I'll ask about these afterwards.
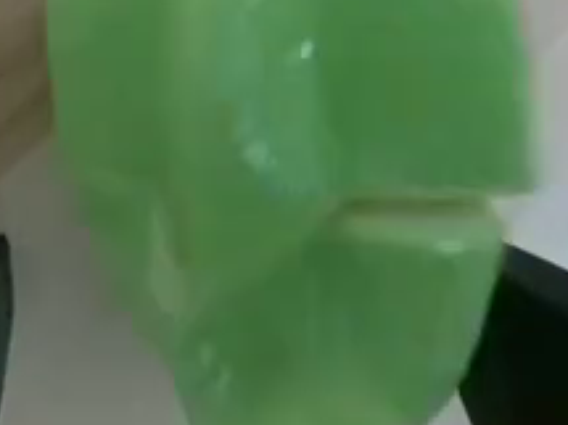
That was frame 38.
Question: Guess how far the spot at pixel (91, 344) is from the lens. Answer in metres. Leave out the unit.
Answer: 0.118

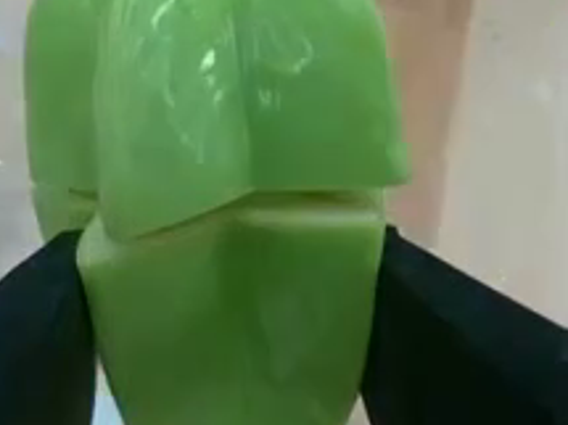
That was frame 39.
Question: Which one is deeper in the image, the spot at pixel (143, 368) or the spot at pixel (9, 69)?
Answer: spot at pixel (9, 69)

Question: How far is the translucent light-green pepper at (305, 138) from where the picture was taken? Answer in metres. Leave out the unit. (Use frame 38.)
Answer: 0.088

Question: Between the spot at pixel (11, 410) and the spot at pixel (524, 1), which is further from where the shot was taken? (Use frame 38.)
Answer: spot at pixel (524, 1)

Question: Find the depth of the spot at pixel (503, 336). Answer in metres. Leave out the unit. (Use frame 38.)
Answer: 0.096

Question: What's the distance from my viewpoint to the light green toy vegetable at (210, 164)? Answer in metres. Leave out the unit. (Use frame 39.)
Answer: 0.091

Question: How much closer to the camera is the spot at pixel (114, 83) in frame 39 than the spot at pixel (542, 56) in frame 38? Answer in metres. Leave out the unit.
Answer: 0.054

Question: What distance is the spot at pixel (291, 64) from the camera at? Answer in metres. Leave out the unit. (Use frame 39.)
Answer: 0.093

